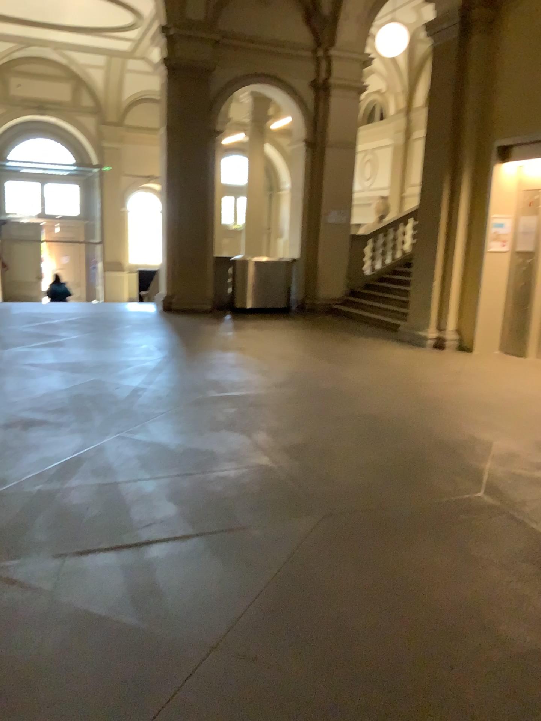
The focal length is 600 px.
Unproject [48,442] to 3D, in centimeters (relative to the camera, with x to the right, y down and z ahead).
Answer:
(-150, 56, 405)

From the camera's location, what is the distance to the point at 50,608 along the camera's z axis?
2287mm

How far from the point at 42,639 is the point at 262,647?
77 cm

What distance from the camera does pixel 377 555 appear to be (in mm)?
2773

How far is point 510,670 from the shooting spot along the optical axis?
2.06m

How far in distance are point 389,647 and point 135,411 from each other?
10.1 feet

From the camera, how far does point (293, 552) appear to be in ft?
9.07

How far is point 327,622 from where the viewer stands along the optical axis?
7.45 feet

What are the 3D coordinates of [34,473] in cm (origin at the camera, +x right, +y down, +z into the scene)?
(-140, 67, 354)

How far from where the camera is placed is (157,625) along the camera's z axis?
222 cm

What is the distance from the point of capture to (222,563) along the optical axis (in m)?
2.65

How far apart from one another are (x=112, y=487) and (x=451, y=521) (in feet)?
6.06

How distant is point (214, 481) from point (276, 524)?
0.62 meters

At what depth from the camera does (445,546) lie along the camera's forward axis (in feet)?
9.46

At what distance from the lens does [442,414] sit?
4973 millimetres

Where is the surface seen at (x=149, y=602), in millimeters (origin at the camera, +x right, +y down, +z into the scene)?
(-477, 953, 2350)
